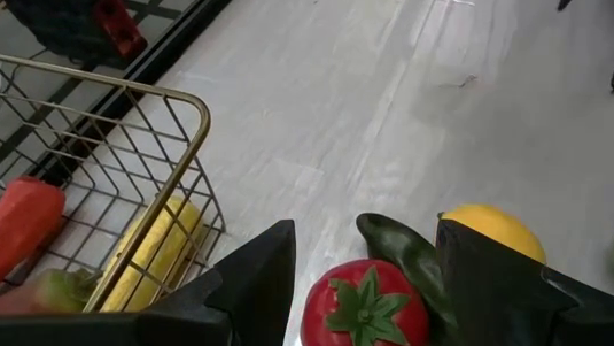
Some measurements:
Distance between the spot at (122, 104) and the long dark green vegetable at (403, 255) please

29.9 cm

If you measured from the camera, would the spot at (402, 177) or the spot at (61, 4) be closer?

the spot at (402, 177)

